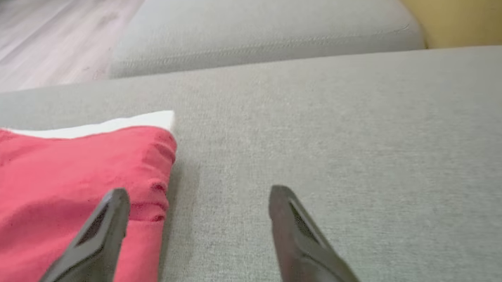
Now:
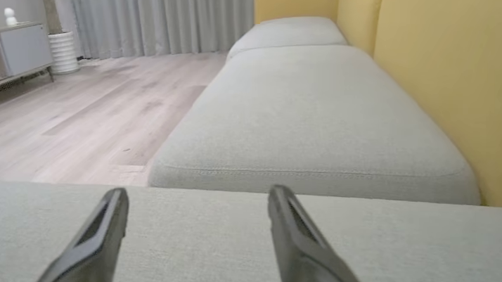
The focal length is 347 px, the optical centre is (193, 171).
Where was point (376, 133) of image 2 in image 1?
[327, 0]
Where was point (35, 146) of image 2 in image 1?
out of view
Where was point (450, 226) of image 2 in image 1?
[386, 63]
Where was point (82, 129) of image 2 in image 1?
[36, 54]
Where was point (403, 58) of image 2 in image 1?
out of view
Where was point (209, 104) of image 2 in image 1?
out of view
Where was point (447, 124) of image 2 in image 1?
out of view
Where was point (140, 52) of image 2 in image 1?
out of view
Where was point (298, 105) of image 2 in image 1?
out of view
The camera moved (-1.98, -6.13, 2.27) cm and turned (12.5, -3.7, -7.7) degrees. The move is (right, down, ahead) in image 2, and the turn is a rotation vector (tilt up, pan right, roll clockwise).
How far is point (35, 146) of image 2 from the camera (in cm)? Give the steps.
In image 1: out of view, so can't triangulate
Depth ~ 172.6 cm
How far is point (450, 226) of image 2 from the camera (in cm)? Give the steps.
In image 1: (386, 63)
Lens distortion: small
Without the rotation = (386, 63) rotated by (-12.5, 3.7, 7.7) degrees = (417, 167)
Shift in y = 167 - 226 = -59 px
Pixels from centre = 167 - 171 = -4 px
Depth = (focal length * move down - pixels from centre * move ahead) / shift = (347 * (-6.13) - (-4) * 2.27) / (-59) = (-2127.11 - (-9.08)) / (-59) = -2118.03 / (-59) = 35.9 cm
